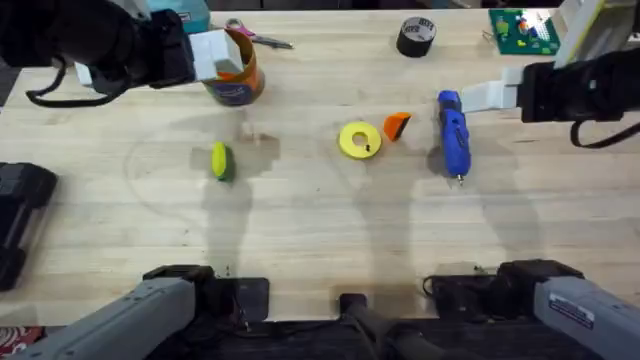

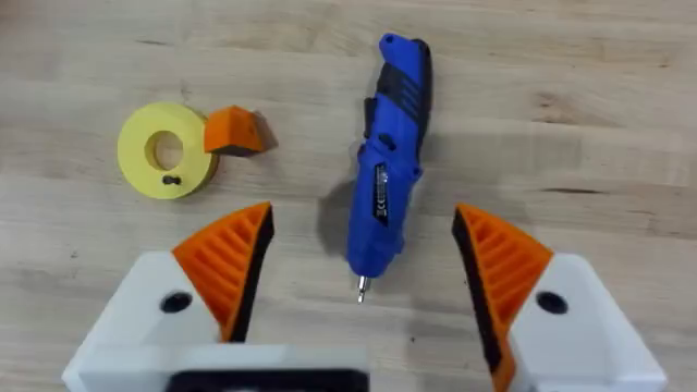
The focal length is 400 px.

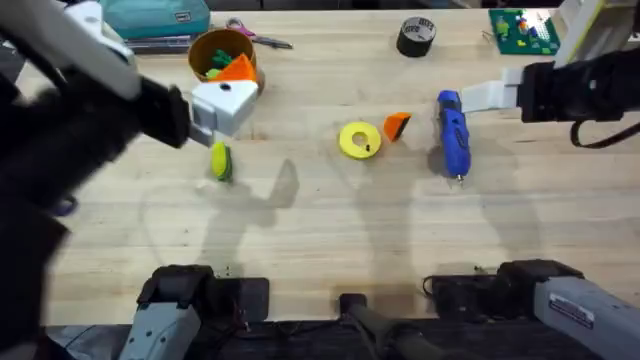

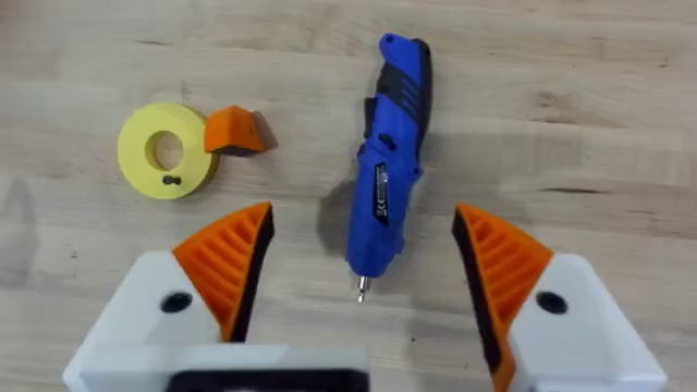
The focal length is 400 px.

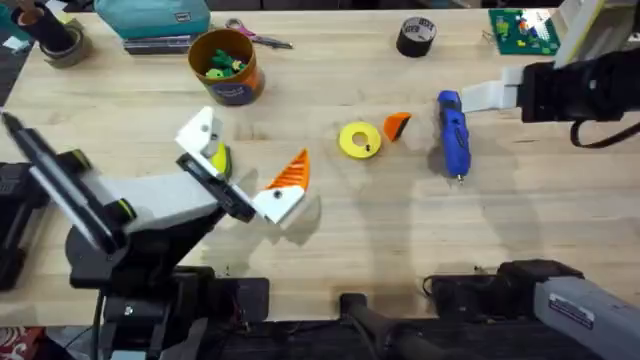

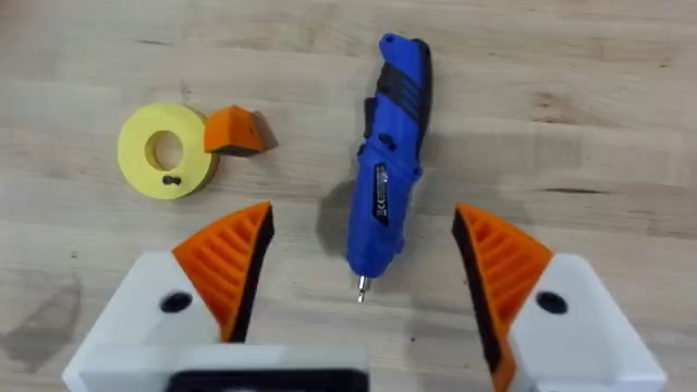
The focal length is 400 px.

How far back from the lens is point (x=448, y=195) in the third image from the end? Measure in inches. About 14.3 in
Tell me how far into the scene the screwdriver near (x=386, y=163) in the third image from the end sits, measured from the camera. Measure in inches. About 12.7 in
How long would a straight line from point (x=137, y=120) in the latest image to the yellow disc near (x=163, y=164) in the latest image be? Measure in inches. About 1.8 in
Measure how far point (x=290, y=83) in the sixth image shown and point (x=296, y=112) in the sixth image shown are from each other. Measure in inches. About 1.1 in
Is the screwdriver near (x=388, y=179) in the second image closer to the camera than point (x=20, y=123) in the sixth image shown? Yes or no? Yes
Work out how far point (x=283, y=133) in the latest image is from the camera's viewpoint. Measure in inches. About 14.6 in
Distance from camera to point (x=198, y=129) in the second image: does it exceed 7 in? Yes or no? Yes
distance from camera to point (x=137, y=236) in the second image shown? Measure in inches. About 15.2 in
